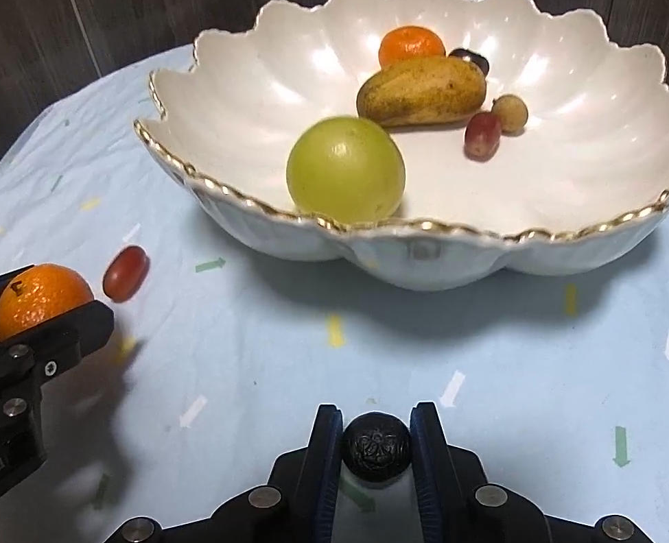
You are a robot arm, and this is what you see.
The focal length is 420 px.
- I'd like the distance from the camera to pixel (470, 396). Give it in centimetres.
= 13.6
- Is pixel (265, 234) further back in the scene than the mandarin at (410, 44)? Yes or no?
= No.
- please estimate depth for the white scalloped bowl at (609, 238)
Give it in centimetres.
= 9.7
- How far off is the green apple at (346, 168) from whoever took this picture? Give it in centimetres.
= 15.4
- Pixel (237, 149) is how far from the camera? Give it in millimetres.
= 219
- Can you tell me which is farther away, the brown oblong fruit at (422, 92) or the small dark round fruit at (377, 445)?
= brown oblong fruit
